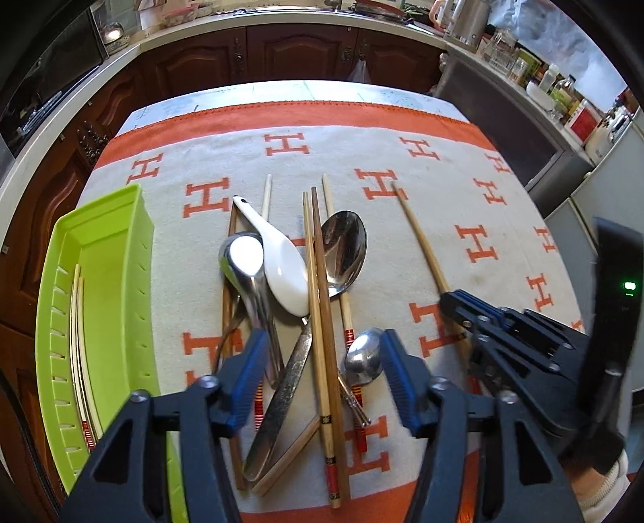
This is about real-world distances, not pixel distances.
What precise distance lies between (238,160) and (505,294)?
1.040 ft

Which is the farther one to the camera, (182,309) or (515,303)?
(515,303)

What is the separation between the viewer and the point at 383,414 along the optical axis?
15.2 centimetres

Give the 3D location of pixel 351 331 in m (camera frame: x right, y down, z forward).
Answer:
(0.022, 0.041, 0.172)

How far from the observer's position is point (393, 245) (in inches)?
8.33

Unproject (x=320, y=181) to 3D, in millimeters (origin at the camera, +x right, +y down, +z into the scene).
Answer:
(0, -91, 234)

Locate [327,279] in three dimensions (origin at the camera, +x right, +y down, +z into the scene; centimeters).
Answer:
(0.4, 0.4, 17.0)

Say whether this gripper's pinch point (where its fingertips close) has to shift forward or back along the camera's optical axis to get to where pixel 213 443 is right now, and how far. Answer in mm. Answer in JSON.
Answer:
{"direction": "back", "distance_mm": 80}

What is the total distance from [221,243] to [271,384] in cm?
11.8

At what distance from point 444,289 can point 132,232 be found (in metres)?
0.252

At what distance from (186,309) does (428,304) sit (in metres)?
0.193

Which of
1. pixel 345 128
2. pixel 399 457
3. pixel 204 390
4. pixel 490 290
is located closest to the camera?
pixel 204 390

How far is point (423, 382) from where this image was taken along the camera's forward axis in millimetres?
78

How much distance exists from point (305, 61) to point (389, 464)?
98.6 cm

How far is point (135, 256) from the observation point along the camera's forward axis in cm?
14.4

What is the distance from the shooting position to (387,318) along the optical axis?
7.21 inches

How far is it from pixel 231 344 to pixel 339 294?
85 mm

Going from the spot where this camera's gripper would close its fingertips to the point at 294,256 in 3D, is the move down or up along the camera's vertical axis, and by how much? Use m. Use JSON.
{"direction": "up", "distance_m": 0.046}

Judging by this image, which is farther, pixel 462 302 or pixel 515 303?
pixel 515 303

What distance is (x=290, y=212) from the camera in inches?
8.41

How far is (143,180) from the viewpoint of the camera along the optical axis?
0.216m

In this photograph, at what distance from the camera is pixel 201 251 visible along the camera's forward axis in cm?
18.9

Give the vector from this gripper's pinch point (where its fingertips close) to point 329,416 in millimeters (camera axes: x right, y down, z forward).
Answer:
(6, 56, 8)

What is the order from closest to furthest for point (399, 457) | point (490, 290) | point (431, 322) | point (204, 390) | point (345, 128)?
1. point (204, 390)
2. point (399, 457)
3. point (431, 322)
4. point (490, 290)
5. point (345, 128)

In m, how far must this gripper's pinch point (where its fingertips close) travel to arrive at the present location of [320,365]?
0.029

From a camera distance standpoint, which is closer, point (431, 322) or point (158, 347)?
point (158, 347)

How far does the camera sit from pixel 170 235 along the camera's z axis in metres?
0.192
